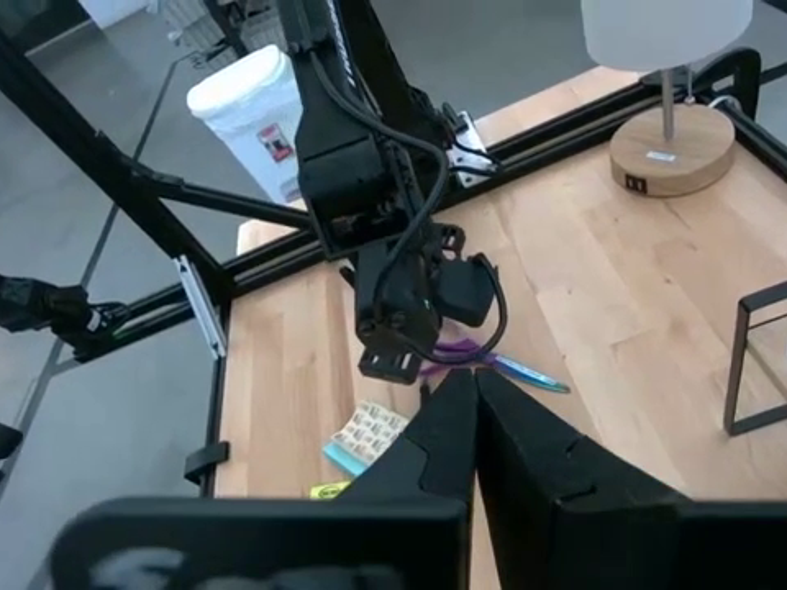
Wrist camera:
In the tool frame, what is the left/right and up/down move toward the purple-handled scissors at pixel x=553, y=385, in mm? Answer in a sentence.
The alignment correction needed for the purple-handled scissors at pixel x=553, y=385 in the tool frame is 123 mm to the right and 212 mm down.
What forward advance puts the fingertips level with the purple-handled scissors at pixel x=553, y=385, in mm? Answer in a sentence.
The approach depth from the fingertips to the purple-handled scissors at pixel x=553, y=385 is about 368 mm.
